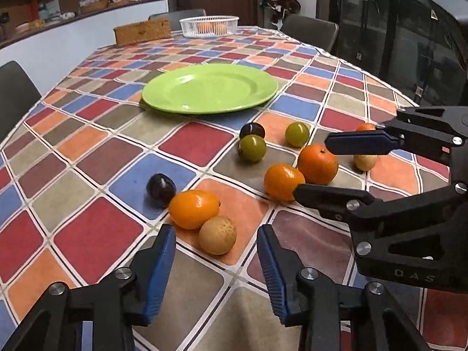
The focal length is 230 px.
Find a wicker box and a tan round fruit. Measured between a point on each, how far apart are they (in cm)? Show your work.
Wicker box: pixel (150, 30), depth ≈ 86.9 cm
Tan round fruit: pixel (217, 237), depth ≈ 15.1 cm
Difference in the image plane ≈ 72.8 cm
Depth difference = 86.9 - 15.1 = 71.8 cm
Total distance = √(difference in the image plane² + depth difference²) = √(72.8² + 71.8²) = 102.3 cm
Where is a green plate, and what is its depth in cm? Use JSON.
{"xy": [202, 88], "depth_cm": 38.0}
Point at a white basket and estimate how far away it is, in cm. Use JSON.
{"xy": [198, 27], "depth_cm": 82.9}
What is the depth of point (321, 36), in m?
0.682
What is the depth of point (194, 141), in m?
0.269
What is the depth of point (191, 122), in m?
0.303
